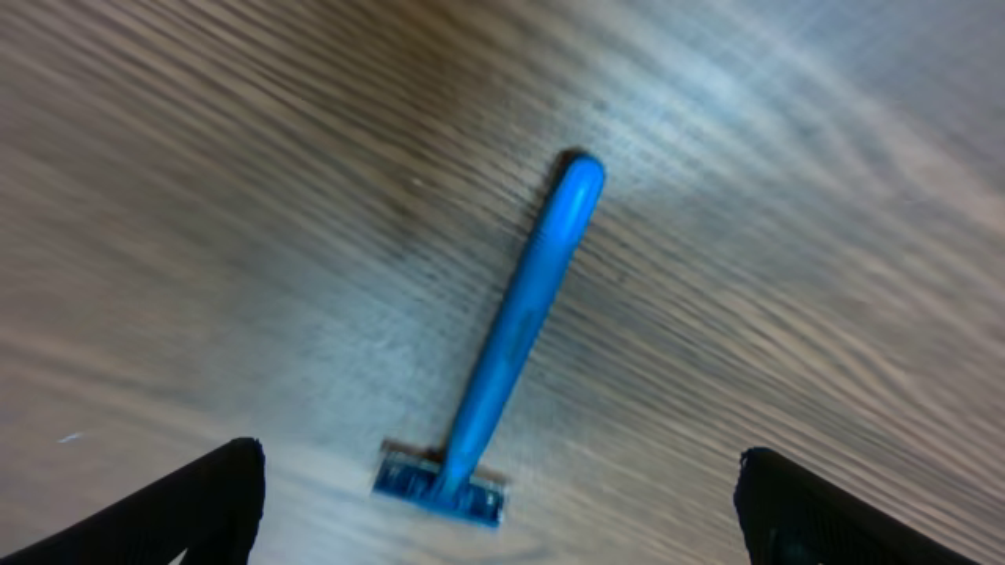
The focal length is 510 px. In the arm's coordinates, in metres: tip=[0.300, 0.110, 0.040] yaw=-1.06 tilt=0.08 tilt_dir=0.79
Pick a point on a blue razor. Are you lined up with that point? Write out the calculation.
Blue razor: pixel (442, 485)
Where the gripper would land: (503, 365)
Gap right in the picture ≈ -0.017 m
Gap up in the picture ≈ -0.042 m
Picture right, in the arm's axes = (cos(yaw), sin(yaw)) = (cos(-1.06), sin(-1.06)) = (0.489, -0.872)
Picture up, in the arm's axes = (-sin(yaw), cos(yaw)) = (0.872, 0.489)
Move = gap right * picture right + gap up * picture up = -0.017 * (0.489, -0.872) + (-0.042) * (0.872, 0.489) = (-0.045, -0.006) m
Goal = tip + move = (0.300, 0.110) + (-0.045, -0.006) = (0.255, 0.104) m
Length of the move = sqrt((-0.045)^2 + (-0.006)^2) = 0.045 m
Lined up (within 0.02 m)? 0.045 >= 0.02, so no
